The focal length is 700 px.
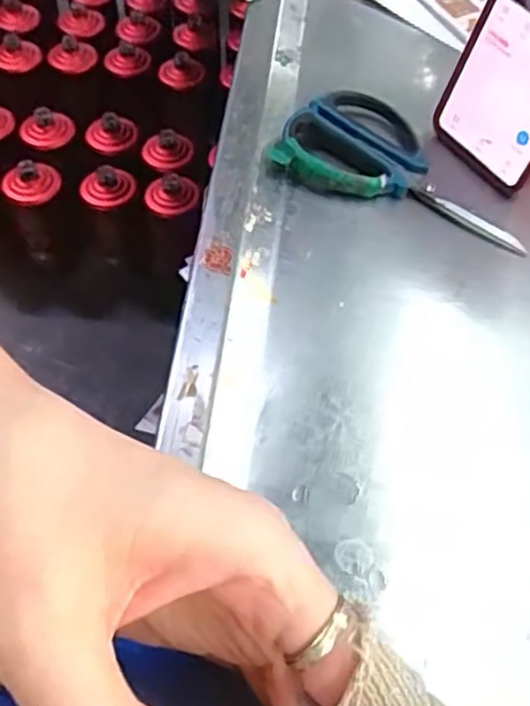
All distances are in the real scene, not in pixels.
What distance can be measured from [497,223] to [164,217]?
68.6cm

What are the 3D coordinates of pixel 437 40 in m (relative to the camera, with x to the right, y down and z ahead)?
(0.136, -0.246, 0.543)

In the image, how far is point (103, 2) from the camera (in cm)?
129.2

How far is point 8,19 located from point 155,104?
0.360m

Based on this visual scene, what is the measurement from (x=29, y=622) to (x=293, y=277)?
274 mm

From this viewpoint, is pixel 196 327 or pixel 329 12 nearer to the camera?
pixel 196 327

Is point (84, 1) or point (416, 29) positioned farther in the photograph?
point (84, 1)

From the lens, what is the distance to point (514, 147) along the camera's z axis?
1.403ft

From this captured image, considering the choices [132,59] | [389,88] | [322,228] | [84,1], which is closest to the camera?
[322,228]

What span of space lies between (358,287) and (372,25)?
28.3 centimetres

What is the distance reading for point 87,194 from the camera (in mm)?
1024

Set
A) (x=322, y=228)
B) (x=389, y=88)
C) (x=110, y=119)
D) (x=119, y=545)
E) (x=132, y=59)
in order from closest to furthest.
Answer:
(x=119, y=545)
(x=322, y=228)
(x=389, y=88)
(x=110, y=119)
(x=132, y=59)

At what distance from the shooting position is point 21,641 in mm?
143

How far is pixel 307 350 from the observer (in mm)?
369

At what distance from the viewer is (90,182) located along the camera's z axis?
1018mm

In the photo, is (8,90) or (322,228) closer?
(322,228)

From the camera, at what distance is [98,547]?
0.157 metres

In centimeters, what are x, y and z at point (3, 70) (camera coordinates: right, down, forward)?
(-42.8, -46.6, 119.1)

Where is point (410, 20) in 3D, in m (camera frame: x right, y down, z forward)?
(0.118, -0.268, 0.560)

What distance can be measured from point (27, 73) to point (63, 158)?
0.746 ft

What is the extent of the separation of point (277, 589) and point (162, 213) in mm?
906

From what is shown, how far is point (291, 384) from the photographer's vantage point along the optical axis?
0.355m

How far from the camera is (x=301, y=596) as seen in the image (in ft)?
0.547
